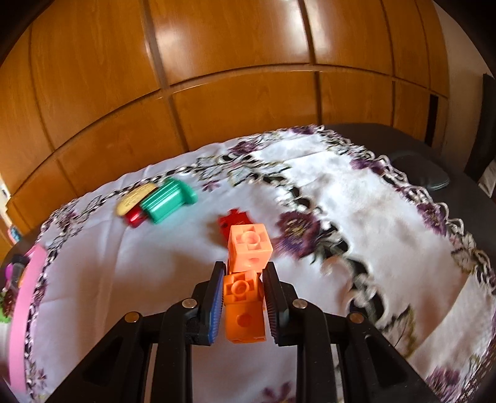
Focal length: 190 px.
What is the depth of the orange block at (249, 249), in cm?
11.0
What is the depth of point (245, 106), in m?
0.417
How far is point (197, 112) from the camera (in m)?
0.401
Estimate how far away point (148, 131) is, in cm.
39.5
